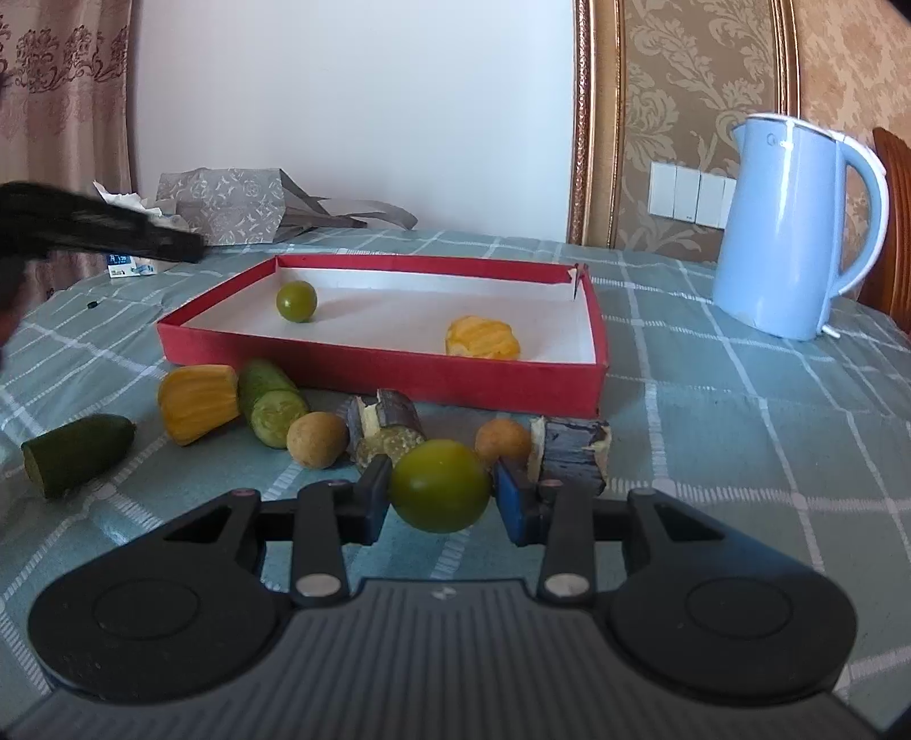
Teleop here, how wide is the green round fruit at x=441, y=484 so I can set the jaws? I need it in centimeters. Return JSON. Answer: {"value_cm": 3.0}
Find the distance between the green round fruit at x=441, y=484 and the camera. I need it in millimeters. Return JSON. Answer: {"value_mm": 121}
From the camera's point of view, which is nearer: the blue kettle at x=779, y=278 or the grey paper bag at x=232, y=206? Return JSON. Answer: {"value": "blue kettle"}
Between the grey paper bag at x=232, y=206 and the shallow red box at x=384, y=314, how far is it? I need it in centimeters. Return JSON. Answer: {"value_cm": 41.8}
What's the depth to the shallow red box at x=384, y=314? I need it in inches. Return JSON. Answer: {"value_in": 14.1}
